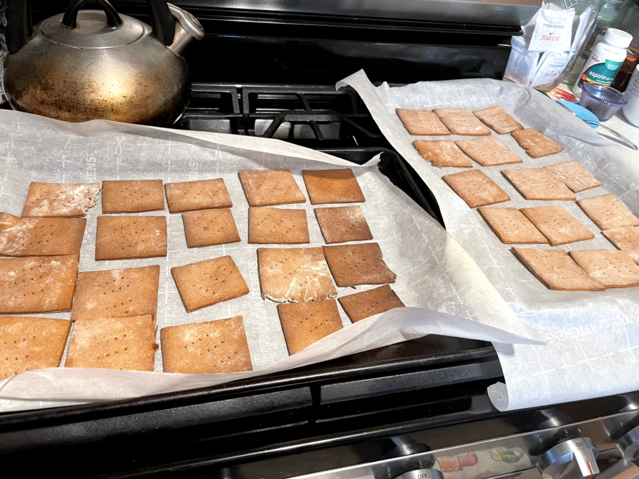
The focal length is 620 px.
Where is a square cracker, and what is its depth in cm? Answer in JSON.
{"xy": [206, 347], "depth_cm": 49.3}
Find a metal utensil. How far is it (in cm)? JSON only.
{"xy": [604, 127], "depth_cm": 76.6}
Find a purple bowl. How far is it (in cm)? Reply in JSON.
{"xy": [601, 100], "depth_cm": 81.1}
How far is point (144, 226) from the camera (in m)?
0.578
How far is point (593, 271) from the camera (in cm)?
58.8
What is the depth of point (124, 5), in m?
0.664
